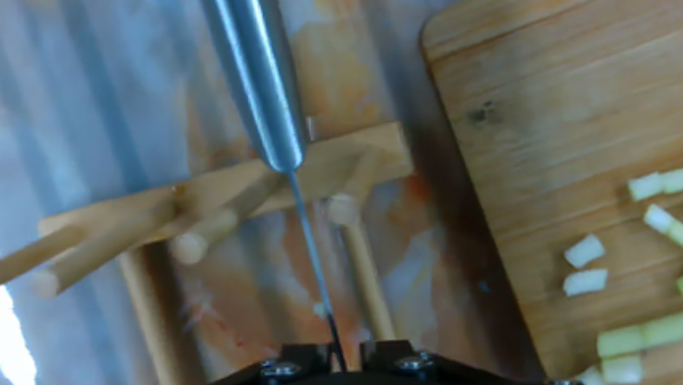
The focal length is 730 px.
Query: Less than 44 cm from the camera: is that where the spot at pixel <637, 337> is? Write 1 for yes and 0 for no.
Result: 1
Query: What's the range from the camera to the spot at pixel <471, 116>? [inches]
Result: 10.7 in
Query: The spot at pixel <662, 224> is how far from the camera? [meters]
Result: 0.262 m
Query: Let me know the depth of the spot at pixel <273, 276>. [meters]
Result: 0.314 m
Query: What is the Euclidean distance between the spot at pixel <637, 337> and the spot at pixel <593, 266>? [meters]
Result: 0.030 m
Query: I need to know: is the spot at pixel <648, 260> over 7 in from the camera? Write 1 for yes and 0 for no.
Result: 1
